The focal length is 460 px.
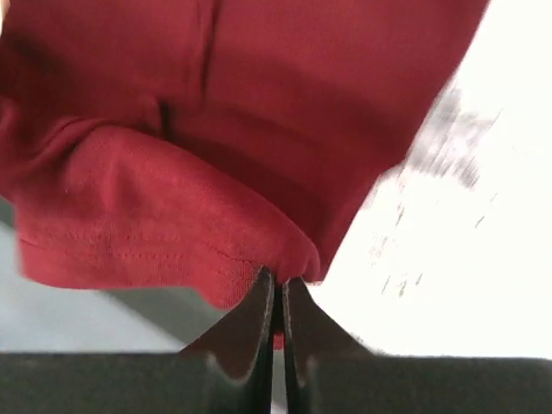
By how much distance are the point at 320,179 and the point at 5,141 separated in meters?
0.128

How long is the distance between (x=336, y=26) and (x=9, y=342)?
2.066 ft

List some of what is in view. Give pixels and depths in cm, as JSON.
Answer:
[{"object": "hem", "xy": [168, 234], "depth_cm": 17.3}]

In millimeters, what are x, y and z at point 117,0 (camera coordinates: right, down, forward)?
(-71, -92, 206)

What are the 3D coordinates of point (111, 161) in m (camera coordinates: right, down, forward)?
(-0.062, -0.017, 0.173)

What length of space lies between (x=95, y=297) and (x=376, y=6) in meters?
0.339

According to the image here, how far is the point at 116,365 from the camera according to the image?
0.034 metres

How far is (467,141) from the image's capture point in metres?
0.169

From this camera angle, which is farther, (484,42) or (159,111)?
(159,111)

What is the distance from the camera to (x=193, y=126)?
0.215 metres

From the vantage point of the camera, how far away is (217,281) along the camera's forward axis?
0.545 feet

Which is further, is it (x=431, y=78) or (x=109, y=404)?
(x=431, y=78)

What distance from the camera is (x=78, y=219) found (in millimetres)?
194

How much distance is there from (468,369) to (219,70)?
0.185 metres

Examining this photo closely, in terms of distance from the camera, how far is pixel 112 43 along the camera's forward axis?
0.217 metres

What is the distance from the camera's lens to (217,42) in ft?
0.636

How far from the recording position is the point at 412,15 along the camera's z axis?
15.5cm

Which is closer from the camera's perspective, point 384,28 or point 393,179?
point 384,28
